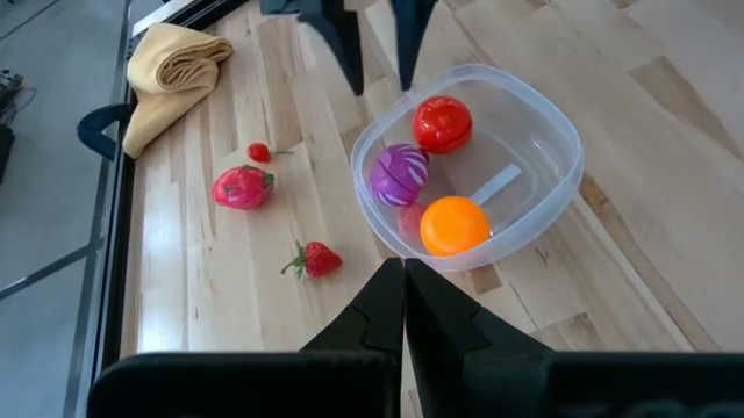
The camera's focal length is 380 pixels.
- Does a tool sliding straight from the orange ball located at (456, 226) to the strawberry located at (319, 260) move toward the image's right edge?
A: no B: yes
- A
- Which word wrongly describes where the orange ball located at (456, 226) is relative to the strawberry located at (319, 260), left or right?
A: left B: right
- A
